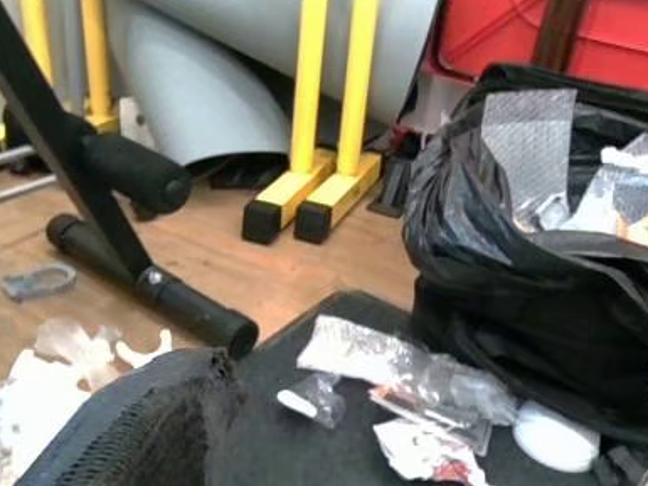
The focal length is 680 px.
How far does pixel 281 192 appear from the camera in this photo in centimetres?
114.1

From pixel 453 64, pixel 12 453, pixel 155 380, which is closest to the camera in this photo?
pixel 155 380

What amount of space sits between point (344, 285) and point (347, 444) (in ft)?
1.11

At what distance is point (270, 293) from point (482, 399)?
35.6 cm

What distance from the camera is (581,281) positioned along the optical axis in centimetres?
62.1

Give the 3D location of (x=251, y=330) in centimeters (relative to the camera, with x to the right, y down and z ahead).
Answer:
(-8.6, 10.5, 82.6)

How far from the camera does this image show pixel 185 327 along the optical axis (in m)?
0.86

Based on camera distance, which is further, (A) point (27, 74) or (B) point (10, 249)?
(B) point (10, 249)

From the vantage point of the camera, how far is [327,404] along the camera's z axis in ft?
2.44

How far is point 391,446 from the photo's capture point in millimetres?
667

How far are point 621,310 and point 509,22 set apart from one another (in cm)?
77.3

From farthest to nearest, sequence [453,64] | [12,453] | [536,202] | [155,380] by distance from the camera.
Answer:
[453,64] → [536,202] → [12,453] → [155,380]

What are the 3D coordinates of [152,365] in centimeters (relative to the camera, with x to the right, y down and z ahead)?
(-2.2, 1.6, 9.1)

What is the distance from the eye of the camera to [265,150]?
47.45 inches

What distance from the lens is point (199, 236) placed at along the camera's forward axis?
1.10 meters

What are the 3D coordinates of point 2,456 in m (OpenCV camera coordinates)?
(-0.298, 0.199, 0.645)

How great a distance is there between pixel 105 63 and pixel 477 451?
1.02 meters

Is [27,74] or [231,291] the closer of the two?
[27,74]

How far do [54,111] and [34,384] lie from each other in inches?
11.32

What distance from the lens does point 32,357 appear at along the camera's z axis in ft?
2.54

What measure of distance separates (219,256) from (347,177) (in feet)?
0.99

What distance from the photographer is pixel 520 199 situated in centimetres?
85.3

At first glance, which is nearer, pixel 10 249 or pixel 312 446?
pixel 312 446
